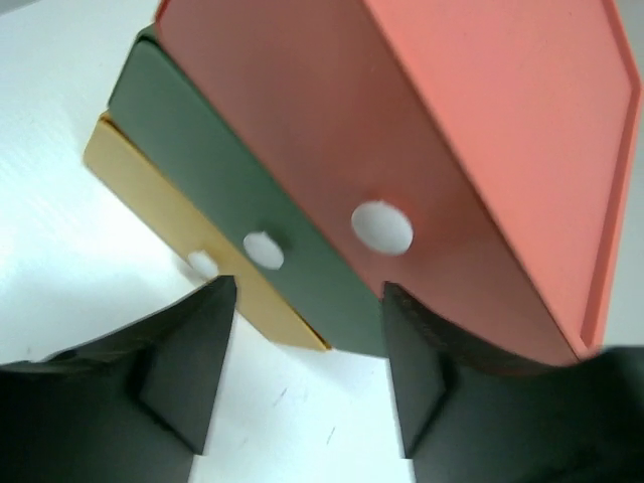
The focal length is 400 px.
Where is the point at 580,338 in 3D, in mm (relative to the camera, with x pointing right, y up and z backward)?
(93, -34, -140)

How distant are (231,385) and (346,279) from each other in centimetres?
16.1

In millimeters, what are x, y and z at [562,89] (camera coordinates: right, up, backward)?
(102, 66, -165)

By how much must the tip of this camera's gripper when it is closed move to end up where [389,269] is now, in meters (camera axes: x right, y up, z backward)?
(0.032, 0.007, -0.003)

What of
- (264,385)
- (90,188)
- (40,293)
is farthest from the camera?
(264,385)

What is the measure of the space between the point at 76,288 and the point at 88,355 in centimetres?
18.9

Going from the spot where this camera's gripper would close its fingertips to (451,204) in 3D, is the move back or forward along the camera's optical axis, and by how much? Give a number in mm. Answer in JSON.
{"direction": "back", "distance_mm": 34}

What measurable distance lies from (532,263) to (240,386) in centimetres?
23.0

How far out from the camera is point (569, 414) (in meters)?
0.045

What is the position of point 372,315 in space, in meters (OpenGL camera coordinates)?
(0.024, -0.033, -0.186)

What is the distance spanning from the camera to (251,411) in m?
0.293

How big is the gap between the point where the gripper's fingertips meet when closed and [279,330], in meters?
0.131

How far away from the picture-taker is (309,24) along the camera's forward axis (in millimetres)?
99

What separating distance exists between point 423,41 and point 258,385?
0.866 ft

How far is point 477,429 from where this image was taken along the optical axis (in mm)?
63

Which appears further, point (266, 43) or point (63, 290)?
point (63, 290)

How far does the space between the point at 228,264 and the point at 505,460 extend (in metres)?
0.192

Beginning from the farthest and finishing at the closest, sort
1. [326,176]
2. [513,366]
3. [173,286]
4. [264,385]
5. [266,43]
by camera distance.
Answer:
[264,385] > [173,286] > [326,176] > [266,43] > [513,366]

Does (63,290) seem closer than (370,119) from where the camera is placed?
No

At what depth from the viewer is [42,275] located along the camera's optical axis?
22.4 cm

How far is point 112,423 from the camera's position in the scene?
0.214ft

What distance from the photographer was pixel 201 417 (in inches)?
4.49

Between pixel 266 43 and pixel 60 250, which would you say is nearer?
pixel 266 43

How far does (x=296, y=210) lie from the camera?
6.16 inches

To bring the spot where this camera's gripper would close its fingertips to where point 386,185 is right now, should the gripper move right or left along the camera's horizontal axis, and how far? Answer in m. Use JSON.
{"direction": "right", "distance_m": 0.026}

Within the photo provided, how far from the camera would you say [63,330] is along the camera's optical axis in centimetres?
22.7
